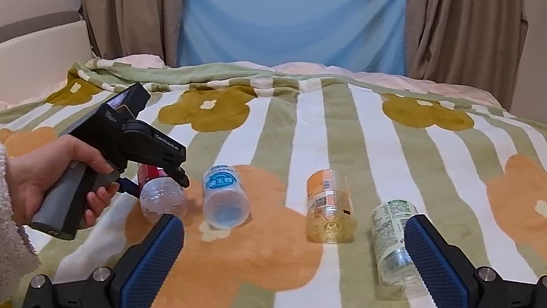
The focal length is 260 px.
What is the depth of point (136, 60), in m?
0.771
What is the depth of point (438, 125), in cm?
48.9
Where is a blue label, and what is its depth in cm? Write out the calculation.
Pixel: (219, 179)
Edge pixels: (206, 182), (234, 177)
Apparent size = √((234 − 206)² + (182 − 177)²) = 28 px
Real size ≈ 3.3 cm
Depth = focal length × real size / apparent size = 260 × 3.3 / 28 = 30.6 cm
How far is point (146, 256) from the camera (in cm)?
7.4
